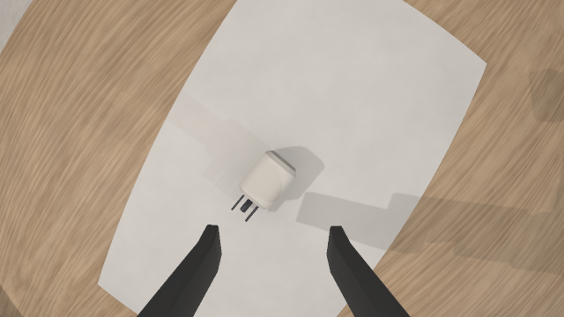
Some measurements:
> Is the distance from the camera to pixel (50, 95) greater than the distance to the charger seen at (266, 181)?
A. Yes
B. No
A. Yes
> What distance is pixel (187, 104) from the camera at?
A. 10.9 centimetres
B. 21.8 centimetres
B. 21.8 centimetres
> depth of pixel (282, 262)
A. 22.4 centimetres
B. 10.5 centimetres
A. 22.4 centimetres
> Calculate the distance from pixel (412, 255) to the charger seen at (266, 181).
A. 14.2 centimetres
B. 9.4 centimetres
A. 14.2 centimetres
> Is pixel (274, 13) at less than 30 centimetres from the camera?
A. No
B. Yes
B. Yes
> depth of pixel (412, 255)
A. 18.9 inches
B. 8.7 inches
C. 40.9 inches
B. 8.7 inches
